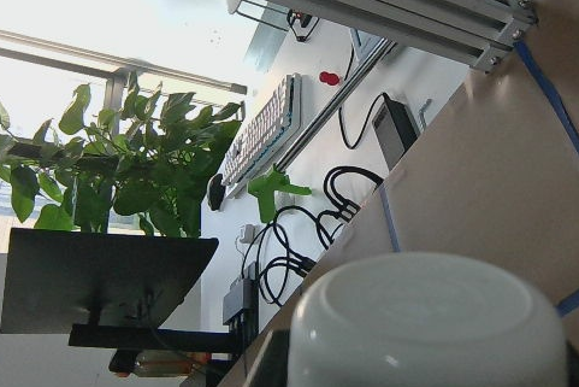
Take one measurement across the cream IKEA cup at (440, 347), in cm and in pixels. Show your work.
Real size ~ 5.8 cm
Edges: (290, 347), (565, 347)
Size in the image = 565 - 290 = 275 px
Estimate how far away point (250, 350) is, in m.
0.940
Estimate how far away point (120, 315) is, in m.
1.119
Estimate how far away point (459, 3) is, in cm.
44.2
